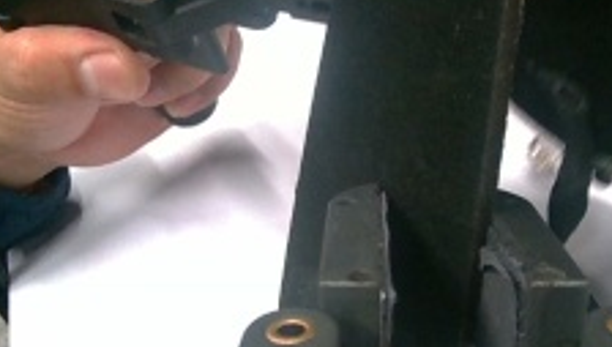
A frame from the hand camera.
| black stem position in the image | <424, 146> |
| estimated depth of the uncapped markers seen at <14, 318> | not in the image |
